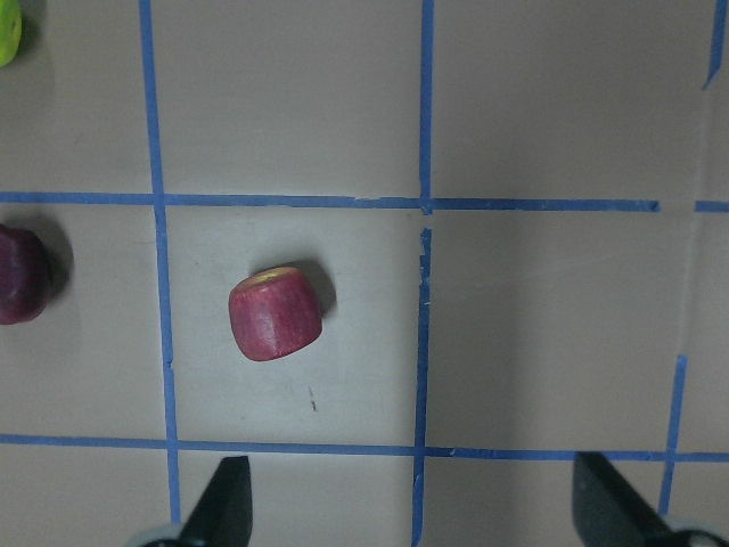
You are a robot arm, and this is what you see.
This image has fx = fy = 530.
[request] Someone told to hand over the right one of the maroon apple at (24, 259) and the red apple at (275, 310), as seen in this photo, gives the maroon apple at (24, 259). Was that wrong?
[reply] Yes
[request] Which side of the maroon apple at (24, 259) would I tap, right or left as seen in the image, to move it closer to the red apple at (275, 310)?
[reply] Left
